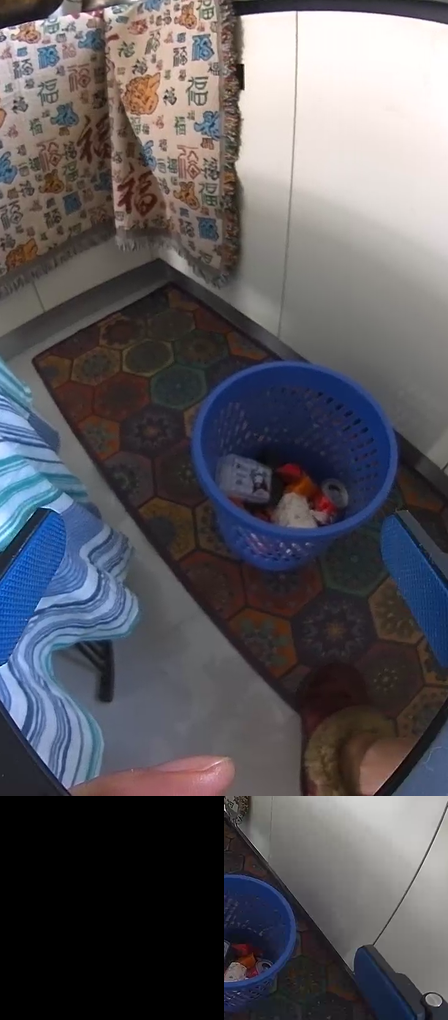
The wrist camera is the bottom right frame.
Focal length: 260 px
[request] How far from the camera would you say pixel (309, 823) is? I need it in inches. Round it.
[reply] 20
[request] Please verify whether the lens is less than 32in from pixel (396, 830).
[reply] yes
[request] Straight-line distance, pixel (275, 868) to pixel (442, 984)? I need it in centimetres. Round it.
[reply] 54
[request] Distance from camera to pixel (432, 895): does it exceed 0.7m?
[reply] no
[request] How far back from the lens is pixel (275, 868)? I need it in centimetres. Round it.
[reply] 71
